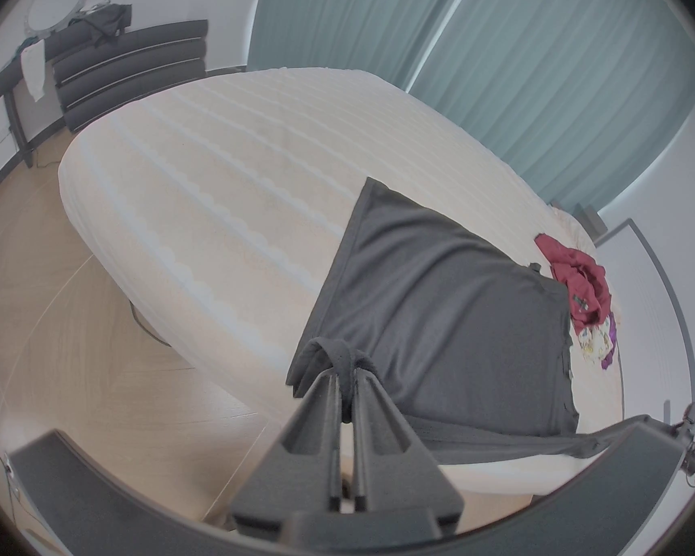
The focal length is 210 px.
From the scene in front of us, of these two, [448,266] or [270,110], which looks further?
[270,110]

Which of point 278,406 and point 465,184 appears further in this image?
point 465,184

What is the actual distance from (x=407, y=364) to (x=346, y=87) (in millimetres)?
908

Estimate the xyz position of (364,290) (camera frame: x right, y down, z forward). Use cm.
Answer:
(1.8, 1.4, 22.8)

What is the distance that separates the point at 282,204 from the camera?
245mm

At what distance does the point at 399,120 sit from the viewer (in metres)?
0.582

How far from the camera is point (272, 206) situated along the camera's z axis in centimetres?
23.9

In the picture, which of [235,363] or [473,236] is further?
[473,236]

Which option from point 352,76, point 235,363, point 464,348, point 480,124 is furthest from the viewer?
point 480,124

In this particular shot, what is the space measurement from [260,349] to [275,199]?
17.9 cm

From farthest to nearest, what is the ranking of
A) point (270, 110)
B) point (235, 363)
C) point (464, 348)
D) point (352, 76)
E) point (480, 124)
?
point (480, 124) > point (352, 76) > point (270, 110) > point (464, 348) > point (235, 363)

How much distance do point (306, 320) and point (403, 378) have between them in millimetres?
111

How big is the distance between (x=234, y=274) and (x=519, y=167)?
1.921 m

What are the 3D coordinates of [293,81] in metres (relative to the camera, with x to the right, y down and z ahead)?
(-0.173, -0.623, 0.490)

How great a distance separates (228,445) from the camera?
413 mm

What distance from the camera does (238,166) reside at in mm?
249

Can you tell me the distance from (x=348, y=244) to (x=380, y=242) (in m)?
0.046

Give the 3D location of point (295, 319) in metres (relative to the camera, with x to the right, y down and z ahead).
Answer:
(-0.048, 0.039, 0.191)

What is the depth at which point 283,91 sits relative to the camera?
42.7 cm

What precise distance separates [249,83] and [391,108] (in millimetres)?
514

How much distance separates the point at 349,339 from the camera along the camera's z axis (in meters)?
0.196

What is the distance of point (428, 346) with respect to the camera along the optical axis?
22.1 centimetres

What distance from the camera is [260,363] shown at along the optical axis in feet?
0.548
